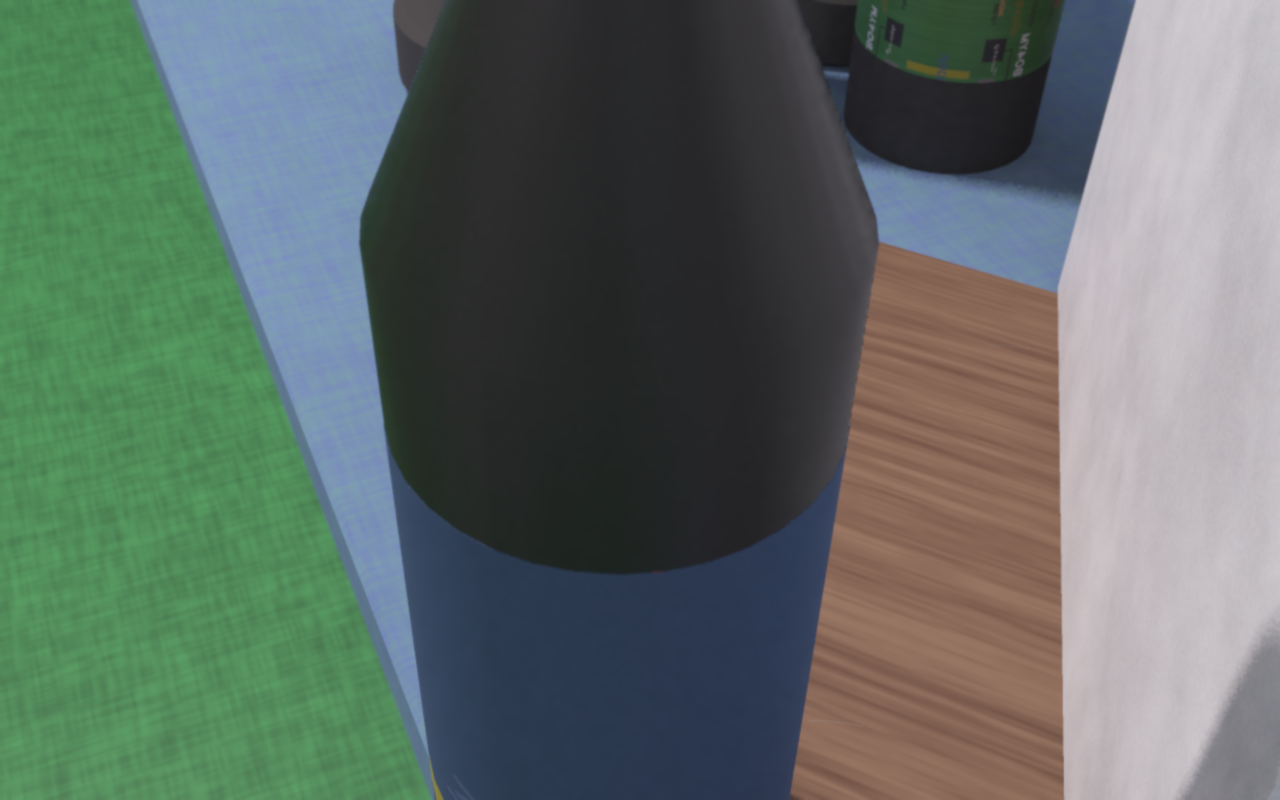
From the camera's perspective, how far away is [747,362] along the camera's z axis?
189mm

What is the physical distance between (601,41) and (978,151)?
1.337ft

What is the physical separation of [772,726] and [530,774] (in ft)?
0.143

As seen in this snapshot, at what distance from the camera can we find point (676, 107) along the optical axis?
0.176m

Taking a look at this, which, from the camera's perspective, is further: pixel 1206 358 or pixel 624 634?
pixel 1206 358

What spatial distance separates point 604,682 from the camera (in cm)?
22.8

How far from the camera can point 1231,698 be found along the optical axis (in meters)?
0.233

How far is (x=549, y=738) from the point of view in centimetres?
24.1

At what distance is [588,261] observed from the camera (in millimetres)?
181

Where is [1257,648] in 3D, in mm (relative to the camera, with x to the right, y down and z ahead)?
(95, 38, 224)

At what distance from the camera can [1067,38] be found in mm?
640

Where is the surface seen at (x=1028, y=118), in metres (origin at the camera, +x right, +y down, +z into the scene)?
(0.149, -0.108, 0.558)

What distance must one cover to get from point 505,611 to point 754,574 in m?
0.038

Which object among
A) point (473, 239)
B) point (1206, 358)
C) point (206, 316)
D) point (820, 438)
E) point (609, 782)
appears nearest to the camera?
point (473, 239)

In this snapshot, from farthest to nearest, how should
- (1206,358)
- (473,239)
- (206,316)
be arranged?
(206,316), (1206,358), (473,239)

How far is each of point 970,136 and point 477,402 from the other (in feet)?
1.298

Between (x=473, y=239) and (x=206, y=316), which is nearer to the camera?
(x=473, y=239)

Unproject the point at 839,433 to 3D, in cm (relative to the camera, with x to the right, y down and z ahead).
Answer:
(3.0, 0.5, 22.0)

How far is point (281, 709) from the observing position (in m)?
1.224

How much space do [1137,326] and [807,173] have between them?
19.4 cm

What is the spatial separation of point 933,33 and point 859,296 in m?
0.350

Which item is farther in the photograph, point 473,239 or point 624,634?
point 624,634

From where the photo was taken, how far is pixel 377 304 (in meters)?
0.203
